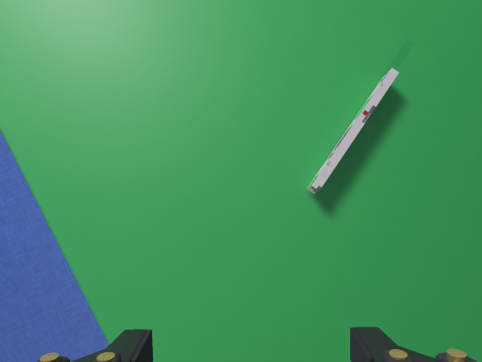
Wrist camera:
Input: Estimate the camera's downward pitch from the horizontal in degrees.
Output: 80 degrees
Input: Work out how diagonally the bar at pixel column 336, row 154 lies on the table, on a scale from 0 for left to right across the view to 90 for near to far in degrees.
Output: 55 degrees
